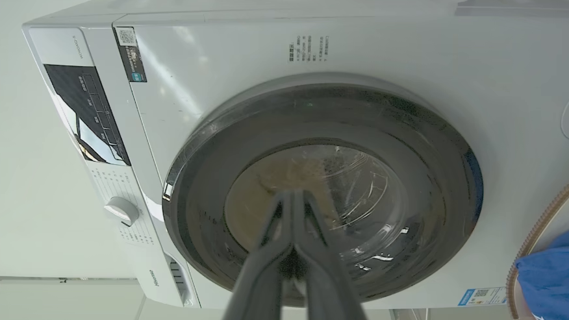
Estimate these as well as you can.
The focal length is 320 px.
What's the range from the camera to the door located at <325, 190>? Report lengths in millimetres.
Approximately 540 millimetres.
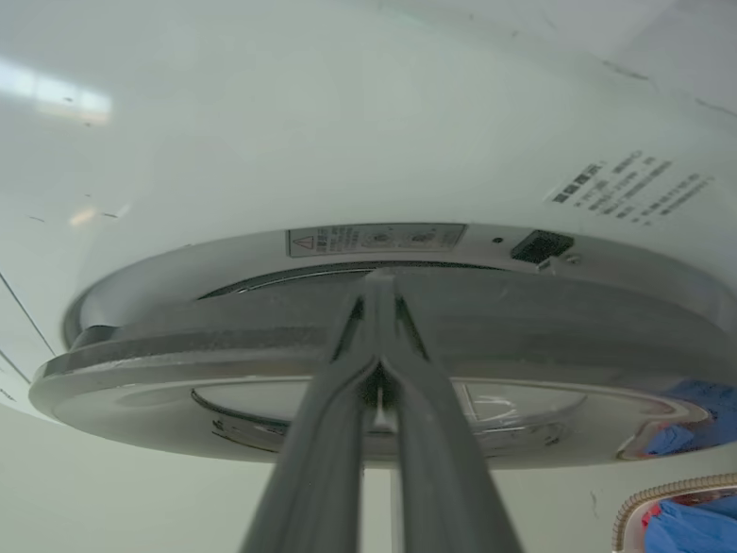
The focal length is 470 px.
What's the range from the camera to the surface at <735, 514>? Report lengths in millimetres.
Approximately 445 millimetres.
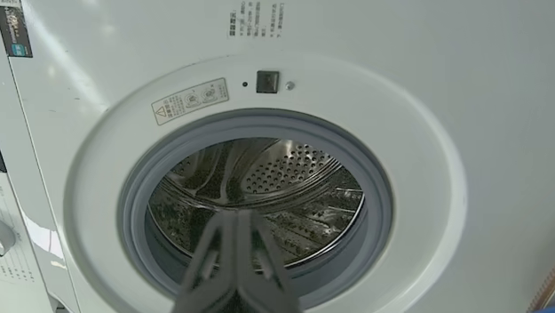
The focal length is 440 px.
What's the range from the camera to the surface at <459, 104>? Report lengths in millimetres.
Approximately 452 millimetres.
